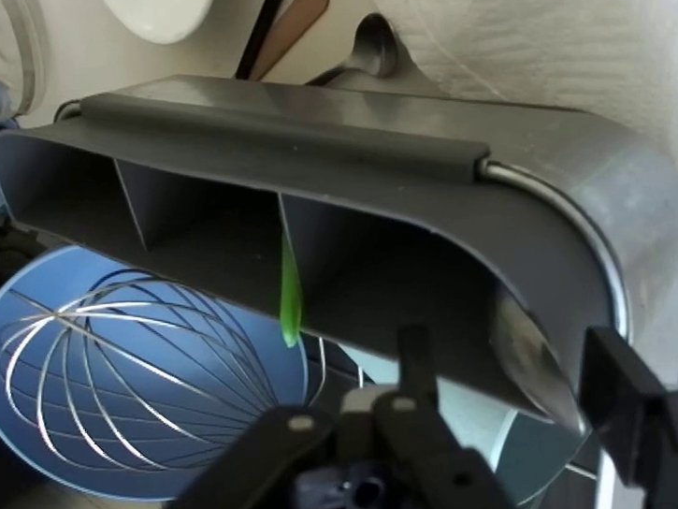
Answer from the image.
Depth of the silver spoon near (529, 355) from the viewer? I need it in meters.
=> 0.182 m
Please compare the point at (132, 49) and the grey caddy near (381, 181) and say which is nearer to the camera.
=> the grey caddy near (381, 181)
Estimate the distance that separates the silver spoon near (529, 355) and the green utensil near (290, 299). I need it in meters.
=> 0.080 m
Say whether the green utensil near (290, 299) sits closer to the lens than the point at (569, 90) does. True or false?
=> true
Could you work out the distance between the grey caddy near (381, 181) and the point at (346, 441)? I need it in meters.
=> 0.103 m
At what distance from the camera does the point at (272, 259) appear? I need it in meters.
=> 0.276 m
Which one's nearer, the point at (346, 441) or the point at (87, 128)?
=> the point at (346, 441)
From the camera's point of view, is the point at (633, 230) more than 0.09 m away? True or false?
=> true
